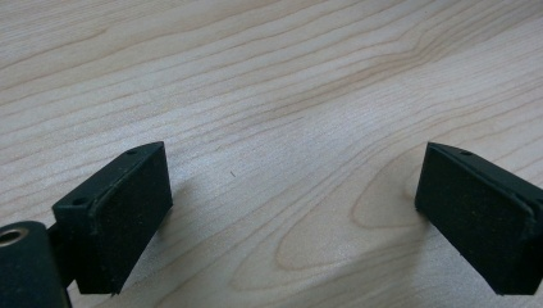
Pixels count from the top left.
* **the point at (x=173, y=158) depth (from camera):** 11cm
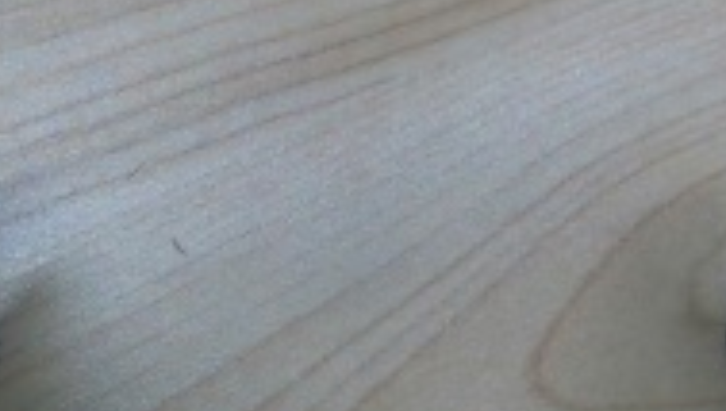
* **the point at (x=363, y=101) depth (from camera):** 11cm
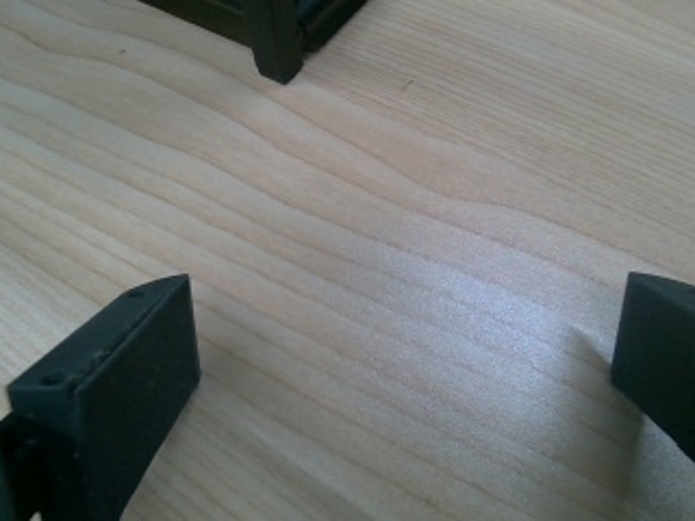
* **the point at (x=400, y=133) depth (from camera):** 13cm
